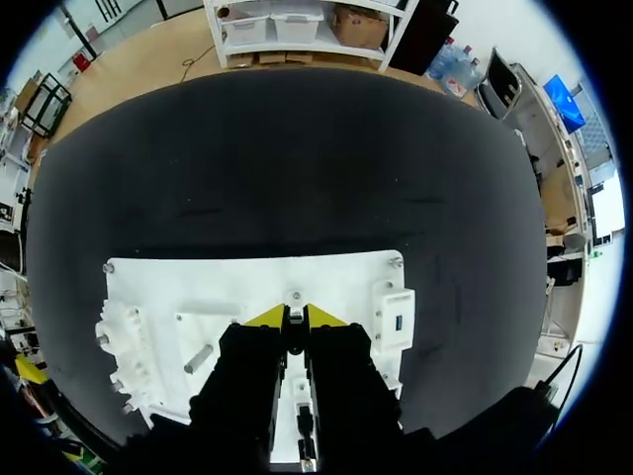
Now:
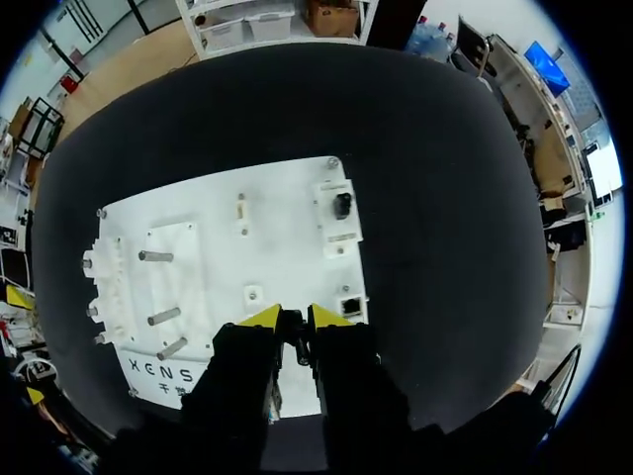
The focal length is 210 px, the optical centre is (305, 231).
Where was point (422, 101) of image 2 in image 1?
[478, 171]
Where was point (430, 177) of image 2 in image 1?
[474, 266]
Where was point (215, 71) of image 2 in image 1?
[252, 90]
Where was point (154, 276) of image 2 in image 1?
[187, 362]
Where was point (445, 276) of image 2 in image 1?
[464, 354]
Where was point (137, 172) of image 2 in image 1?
[149, 224]
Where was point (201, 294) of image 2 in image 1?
hidden
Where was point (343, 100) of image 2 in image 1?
[411, 168]
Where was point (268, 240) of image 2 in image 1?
hidden
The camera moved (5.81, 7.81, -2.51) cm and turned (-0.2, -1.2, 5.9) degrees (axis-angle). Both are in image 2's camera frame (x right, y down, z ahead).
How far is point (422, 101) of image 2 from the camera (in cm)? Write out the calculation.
Match in image 1: (478, 171)
Lens distortion: too large to triangulate
Estimated depth ≈ 21.5 cm
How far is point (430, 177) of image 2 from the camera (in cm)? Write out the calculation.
Match in image 1: (474, 266)
Lens distortion: too large to triangulate
Estimated depth ≈ 19.7 cm
